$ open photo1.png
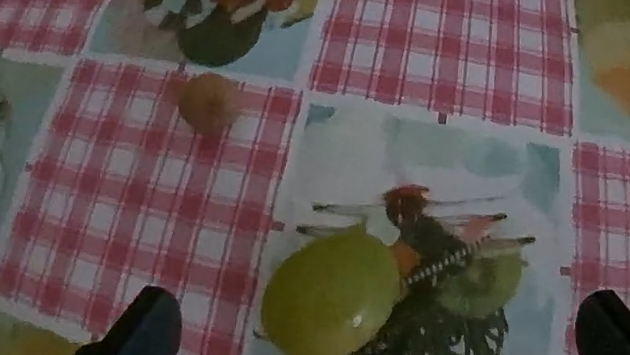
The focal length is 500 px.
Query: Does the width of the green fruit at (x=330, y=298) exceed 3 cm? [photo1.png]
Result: Yes.
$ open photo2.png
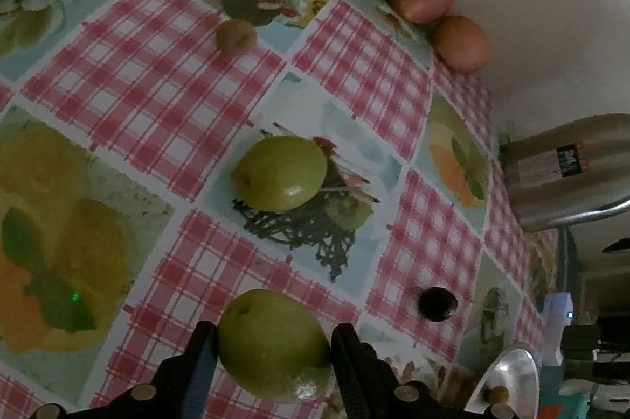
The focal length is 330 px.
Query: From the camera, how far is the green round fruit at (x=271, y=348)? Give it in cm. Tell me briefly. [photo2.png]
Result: The green round fruit at (x=271, y=348) lies at roughly 10.4 cm from the camera.
